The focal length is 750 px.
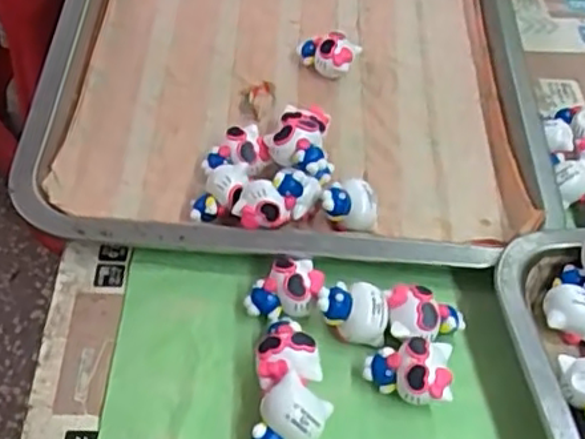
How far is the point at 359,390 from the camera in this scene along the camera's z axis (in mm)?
309

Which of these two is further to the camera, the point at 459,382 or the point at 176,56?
the point at 176,56

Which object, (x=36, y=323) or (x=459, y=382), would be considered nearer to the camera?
(x=459, y=382)

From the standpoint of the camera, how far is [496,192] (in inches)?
15.29

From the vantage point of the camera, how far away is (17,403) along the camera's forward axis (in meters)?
1.13

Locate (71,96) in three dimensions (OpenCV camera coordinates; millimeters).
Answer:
(-118, -66, 396)

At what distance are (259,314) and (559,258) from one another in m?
0.14

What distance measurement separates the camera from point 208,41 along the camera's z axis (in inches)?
17.41

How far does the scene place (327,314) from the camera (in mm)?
312

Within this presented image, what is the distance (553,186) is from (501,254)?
0.06m

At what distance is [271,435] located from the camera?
0.28 m

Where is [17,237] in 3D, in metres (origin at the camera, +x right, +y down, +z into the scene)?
(-0.493, 0.032, 1.329)

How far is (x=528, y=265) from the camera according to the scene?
0.33m

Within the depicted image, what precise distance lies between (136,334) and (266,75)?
0.18 m

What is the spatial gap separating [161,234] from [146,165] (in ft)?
0.20

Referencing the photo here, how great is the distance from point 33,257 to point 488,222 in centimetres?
108.9

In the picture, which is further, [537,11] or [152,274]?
[537,11]

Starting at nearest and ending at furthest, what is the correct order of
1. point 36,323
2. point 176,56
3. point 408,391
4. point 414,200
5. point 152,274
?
point 408,391, point 152,274, point 414,200, point 176,56, point 36,323

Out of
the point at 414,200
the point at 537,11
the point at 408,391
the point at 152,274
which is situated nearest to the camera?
the point at 408,391

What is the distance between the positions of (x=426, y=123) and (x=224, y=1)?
15.3 centimetres

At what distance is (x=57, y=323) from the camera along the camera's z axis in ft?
1.04

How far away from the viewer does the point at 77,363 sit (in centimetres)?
30.5

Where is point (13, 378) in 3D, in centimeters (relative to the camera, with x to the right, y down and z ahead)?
(-43.0, 24.5, 114.3)
